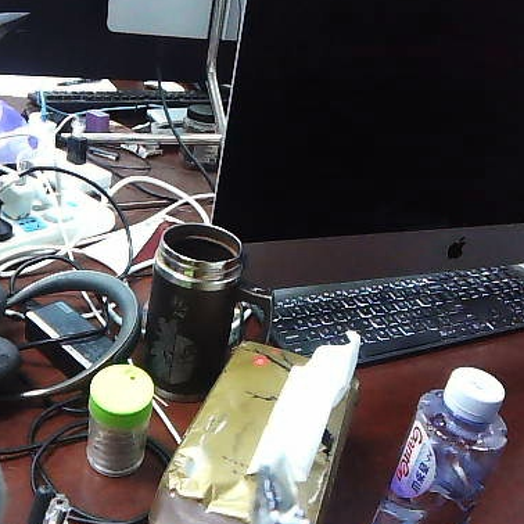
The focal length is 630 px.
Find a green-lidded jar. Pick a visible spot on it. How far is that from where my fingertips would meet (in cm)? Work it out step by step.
Where the fingertips would meet: pixel (123, 477), depth ≈ 9.6 cm
Green-lidded jar: pixel (121, 394), depth ≈ 49.5 cm
Ahead = object depth - fingertip depth = 49.5 - 9.6 = 39.9 cm
Right of the fingertips ≈ -3.9 cm
Down from the fingertips ≈ 9.0 cm
Total distance = √(ahead² + right² + down²) = √(39.9² + (-3.9)² + 9.0²) = 41.1 cm
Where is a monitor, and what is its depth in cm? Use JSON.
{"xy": [422, 126], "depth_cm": 64.5}
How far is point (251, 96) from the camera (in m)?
0.560
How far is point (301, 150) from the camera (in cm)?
60.6
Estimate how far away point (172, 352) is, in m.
0.585
